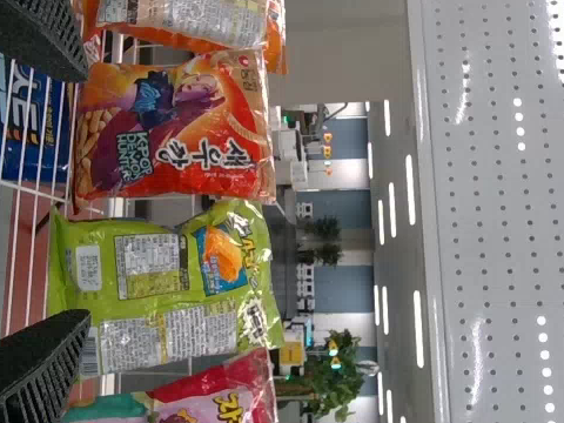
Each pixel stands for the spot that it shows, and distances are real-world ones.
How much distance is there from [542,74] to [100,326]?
0.505 metres

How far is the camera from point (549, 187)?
46.8 cm

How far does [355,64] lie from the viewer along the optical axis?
6.416 ft

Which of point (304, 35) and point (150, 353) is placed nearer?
point (150, 353)

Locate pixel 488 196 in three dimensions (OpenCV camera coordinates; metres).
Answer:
(0.208, -0.015, 0.471)

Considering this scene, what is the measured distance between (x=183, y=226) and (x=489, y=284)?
304 millimetres

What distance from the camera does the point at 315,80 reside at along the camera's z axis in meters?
2.095

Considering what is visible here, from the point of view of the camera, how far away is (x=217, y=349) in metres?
0.454

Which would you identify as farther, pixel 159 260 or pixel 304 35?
pixel 304 35

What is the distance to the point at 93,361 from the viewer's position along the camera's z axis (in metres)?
0.405

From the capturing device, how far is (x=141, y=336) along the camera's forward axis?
1.367 feet

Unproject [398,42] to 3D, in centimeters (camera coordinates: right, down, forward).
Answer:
(46.0, -66.6, 180.3)

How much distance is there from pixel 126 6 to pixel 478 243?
419 mm

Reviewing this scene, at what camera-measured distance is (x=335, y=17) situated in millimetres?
1679

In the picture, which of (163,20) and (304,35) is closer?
(163,20)

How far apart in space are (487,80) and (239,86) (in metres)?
0.263

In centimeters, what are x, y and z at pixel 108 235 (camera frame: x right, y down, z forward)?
(-15.4, 2.1, 41.0)

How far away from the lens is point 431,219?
1.547 feet

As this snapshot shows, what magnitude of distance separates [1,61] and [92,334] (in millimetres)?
275

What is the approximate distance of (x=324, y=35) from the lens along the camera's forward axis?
1.759 m

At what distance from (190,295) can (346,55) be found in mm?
1664
